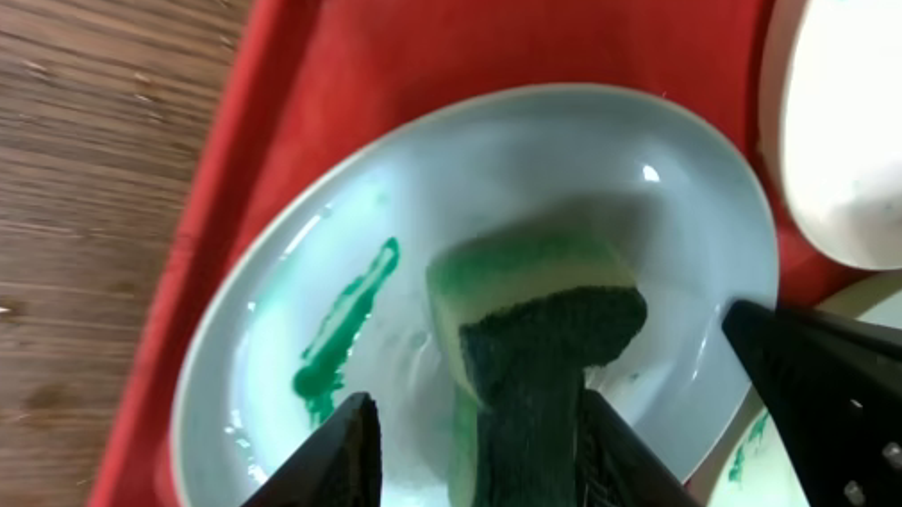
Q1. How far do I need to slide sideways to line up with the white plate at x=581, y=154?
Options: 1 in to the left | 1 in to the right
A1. 1 in to the right

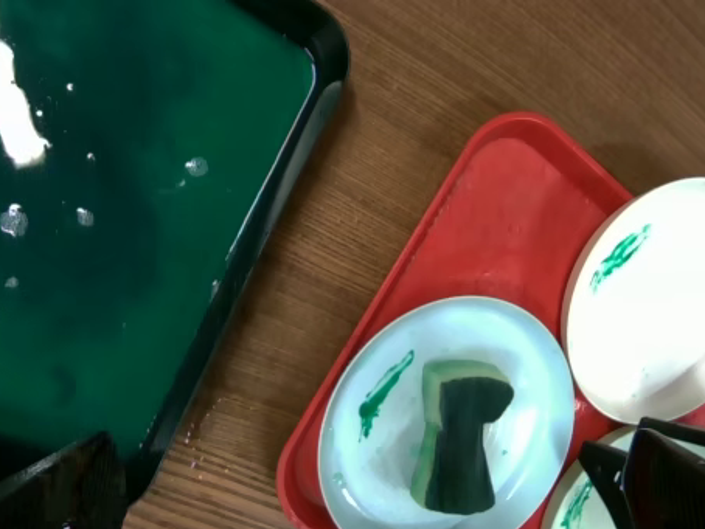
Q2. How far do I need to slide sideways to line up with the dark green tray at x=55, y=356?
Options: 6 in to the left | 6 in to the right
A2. 6 in to the left

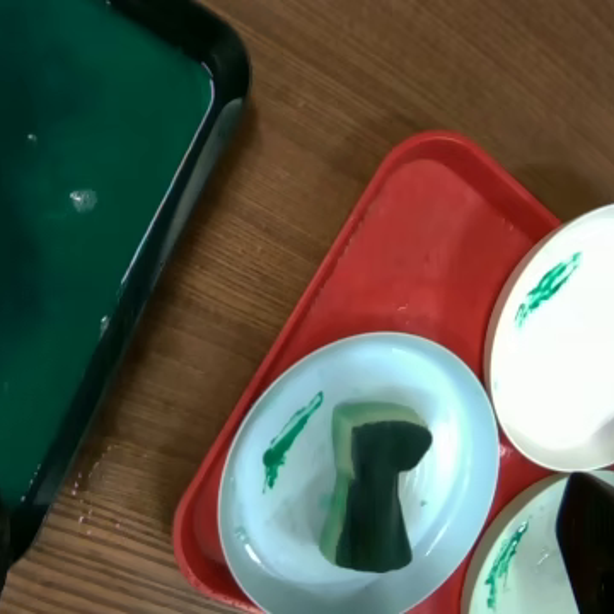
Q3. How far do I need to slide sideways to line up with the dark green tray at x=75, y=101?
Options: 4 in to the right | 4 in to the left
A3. 4 in to the left

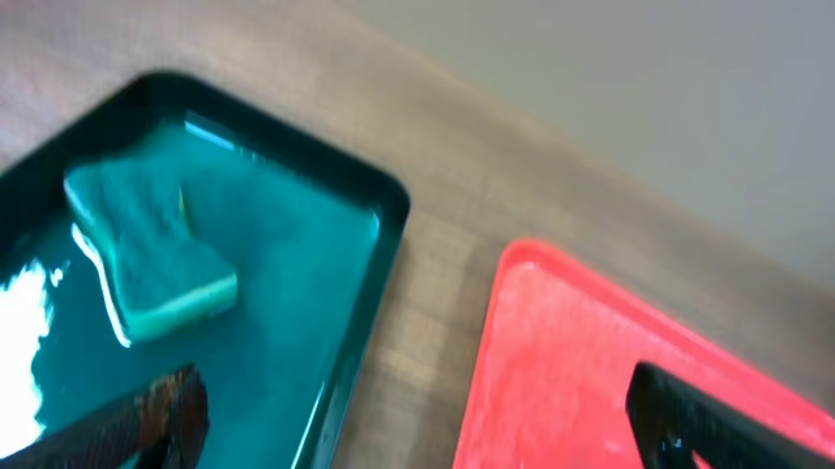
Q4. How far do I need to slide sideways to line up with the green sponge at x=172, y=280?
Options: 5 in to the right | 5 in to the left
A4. 5 in to the left

